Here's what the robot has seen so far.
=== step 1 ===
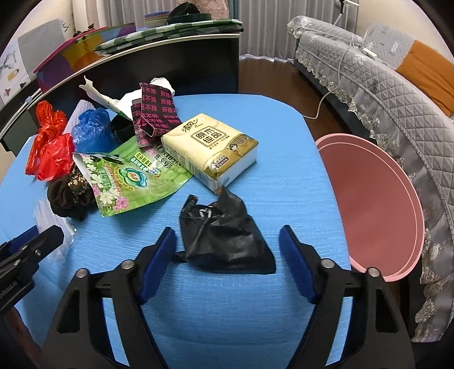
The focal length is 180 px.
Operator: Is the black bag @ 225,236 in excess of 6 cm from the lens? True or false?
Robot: True.
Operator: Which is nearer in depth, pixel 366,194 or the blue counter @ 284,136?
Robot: The blue counter @ 284,136 is closer.
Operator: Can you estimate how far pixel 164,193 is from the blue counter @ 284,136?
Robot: 14.1 cm
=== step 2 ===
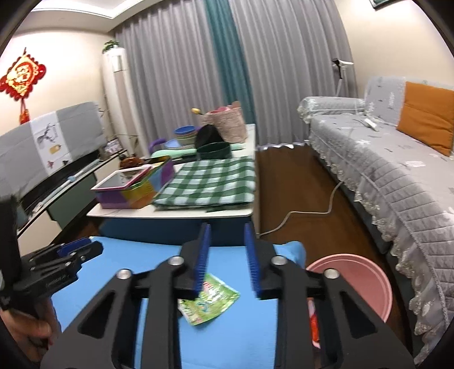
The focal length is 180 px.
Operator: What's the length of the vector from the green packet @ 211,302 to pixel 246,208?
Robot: About 21.4 cm apart.
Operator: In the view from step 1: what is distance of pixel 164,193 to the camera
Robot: Maybe 13.8 cm.
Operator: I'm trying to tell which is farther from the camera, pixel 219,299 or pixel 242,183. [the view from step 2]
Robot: That's pixel 242,183.
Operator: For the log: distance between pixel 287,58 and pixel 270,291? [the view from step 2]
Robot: Looks like 222.7 cm.
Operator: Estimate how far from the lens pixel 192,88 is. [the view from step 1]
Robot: Approximately 23.9 cm.
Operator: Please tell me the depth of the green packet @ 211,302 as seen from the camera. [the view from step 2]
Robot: The green packet @ 211,302 sits about 28.4 cm away.
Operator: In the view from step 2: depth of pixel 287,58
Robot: Roughly 155.6 cm.
